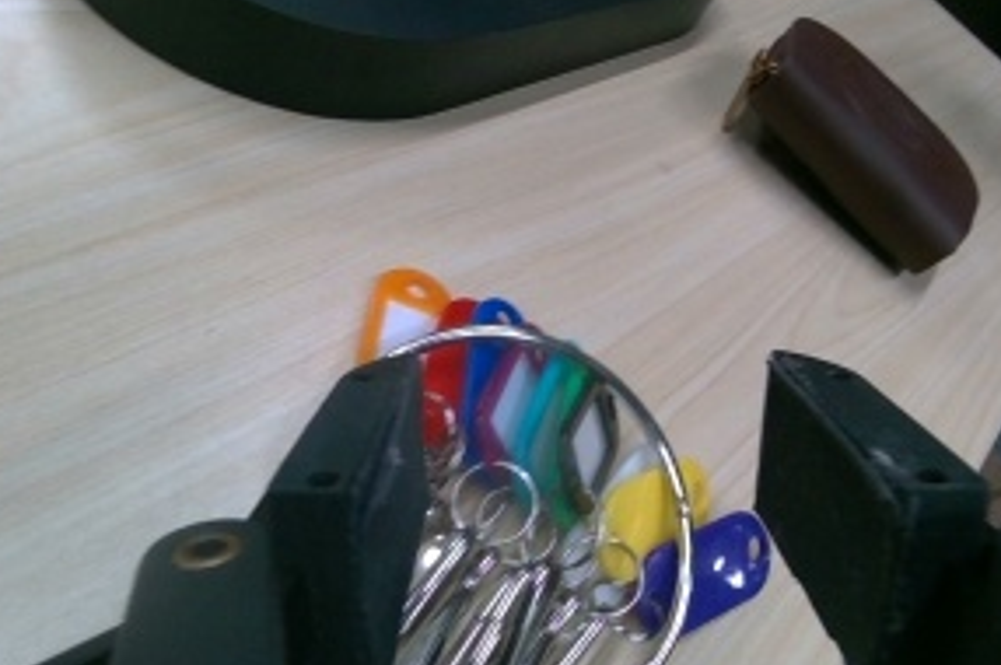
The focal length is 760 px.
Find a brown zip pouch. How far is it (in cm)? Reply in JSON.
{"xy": [848, 124], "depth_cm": 27.9}
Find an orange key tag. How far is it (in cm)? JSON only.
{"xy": [411, 299], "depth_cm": 19.3}
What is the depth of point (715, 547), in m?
0.186
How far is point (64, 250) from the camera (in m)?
0.163
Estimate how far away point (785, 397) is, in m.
0.095
